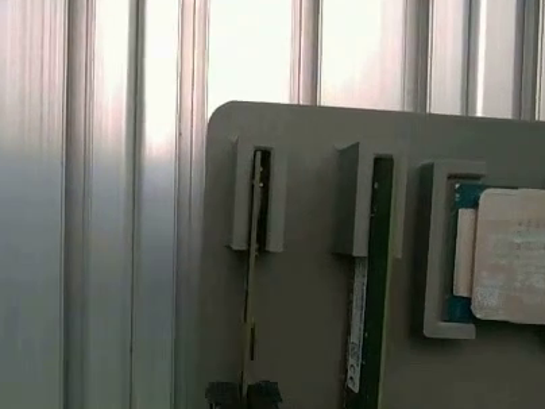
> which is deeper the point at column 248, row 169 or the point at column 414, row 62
point at column 414, row 62
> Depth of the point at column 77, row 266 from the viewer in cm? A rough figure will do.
18
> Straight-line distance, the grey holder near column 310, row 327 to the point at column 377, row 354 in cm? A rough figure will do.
3
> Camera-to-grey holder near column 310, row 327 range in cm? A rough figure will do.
18
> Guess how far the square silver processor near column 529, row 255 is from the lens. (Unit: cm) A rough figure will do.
18
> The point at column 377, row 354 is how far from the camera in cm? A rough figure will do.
16
